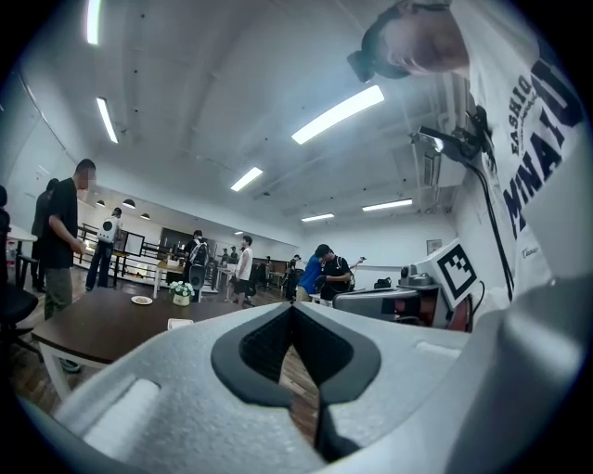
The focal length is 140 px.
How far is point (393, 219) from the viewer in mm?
4010

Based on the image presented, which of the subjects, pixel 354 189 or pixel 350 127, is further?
pixel 354 189

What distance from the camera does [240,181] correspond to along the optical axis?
273.5 cm

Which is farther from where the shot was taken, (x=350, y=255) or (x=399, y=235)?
(x=350, y=255)

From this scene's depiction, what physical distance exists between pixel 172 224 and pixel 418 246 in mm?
10867

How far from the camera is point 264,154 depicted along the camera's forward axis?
2969 mm

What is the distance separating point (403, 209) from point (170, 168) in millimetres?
6996

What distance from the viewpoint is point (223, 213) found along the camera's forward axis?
4.03 m

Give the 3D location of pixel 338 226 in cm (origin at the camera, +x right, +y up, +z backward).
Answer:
(161.8, 39.5, -529.9)

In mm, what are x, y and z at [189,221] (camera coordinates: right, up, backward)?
(-5576, 817, -6250)

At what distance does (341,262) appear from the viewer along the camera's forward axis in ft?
6.09

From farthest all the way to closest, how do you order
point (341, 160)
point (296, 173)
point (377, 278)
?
point (377, 278)
point (296, 173)
point (341, 160)

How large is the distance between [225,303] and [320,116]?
228.2 cm

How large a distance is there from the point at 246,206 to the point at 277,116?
311.8 cm

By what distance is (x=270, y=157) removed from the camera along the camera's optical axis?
3.03m

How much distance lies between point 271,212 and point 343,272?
4114 mm

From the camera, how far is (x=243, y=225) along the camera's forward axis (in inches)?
177.04

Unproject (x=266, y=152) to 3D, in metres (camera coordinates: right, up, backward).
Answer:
(-0.683, 1.958, -2.908)

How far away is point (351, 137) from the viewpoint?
7.225 ft

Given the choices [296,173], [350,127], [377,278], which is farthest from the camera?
[377,278]

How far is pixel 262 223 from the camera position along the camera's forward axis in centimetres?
502.9

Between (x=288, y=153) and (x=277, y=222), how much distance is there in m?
2.99
